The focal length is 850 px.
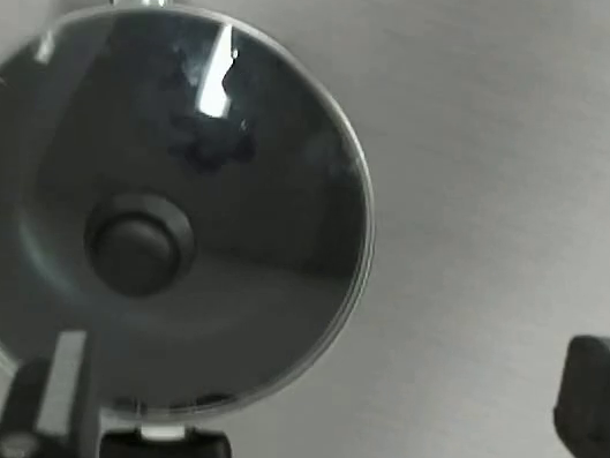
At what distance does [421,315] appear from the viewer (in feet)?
1.976

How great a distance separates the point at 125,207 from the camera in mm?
419

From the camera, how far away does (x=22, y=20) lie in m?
0.537

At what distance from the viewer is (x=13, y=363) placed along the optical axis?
475mm

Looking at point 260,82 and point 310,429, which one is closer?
point 260,82

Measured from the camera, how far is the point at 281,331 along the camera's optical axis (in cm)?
50.2

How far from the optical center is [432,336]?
60.7 cm

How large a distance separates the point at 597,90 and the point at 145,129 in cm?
28.5

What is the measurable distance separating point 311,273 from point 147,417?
0.464ft

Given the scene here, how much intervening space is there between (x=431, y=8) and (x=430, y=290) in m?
0.185

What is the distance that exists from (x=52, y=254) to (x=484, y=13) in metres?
0.313

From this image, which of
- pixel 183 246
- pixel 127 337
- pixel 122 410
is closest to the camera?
pixel 183 246

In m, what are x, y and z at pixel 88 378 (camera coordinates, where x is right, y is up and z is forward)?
(-0.035, -0.025, 0.134)

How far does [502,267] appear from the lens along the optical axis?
0.594 meters

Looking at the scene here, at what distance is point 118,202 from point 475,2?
0.860 feet

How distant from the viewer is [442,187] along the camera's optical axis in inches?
22.73

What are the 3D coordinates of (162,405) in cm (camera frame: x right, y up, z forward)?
(-9.0, -11.2, 52.5)

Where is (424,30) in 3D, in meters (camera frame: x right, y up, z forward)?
(0.072, 0.122, 0.548)

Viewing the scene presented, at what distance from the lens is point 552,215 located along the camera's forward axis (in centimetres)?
58.5

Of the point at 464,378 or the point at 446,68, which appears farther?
the point at 464,378

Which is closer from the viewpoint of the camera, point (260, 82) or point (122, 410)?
point (260, 82)

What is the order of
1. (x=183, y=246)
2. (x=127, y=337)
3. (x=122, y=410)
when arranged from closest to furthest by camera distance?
(x=183, y=246), (x=122, y=410), (x=127, y=337)

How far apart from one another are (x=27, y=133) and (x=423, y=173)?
25.7 centimetres
